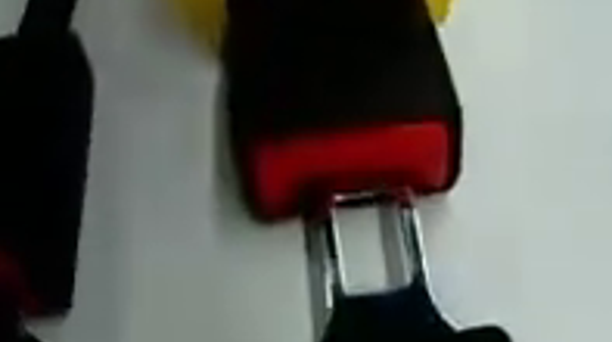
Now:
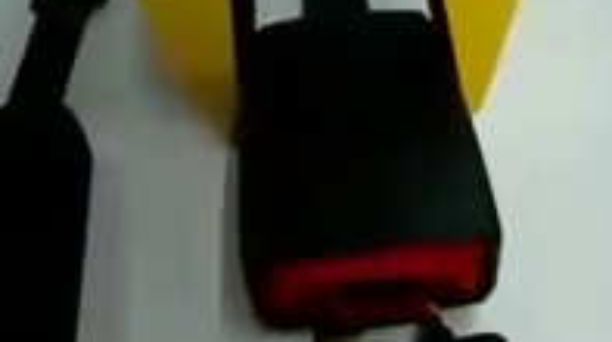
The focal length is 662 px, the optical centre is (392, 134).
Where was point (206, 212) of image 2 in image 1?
[199, 126]
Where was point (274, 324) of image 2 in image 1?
[265, 217]
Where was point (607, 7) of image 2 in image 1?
out of view
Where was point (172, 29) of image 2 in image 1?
out of view
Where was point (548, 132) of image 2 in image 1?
[512, 48]
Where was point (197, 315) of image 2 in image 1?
[192, 215]
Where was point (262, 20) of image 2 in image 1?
out of view
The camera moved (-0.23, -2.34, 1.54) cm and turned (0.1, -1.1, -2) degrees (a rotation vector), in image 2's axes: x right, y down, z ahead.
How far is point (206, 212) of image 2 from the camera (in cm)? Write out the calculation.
Same point in image 1: (199, 126)
Lens distortion: small
Corrected for the turn = (199, 126) rotated by (-0.1, 1.1, 2) degrees = (213, 121)
Parallax in y = 121 - 212 = -91 px
Pixels from centre = 121 - 134 = -13 px
Depth = (focal length * move down - pixels from centre * move ahead) / parallax = (662 * (-2.34) - (-13) * 1.54) / (-91) = (-1549.08 - (-20.02)) / (-91) = -1529.06 / (-91) = 16.8 cm
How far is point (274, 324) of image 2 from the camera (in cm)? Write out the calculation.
Same point in image 1: (265, 217)
Lens distortion: too large to triangulate
Depth by eye ~ 13.9 cm
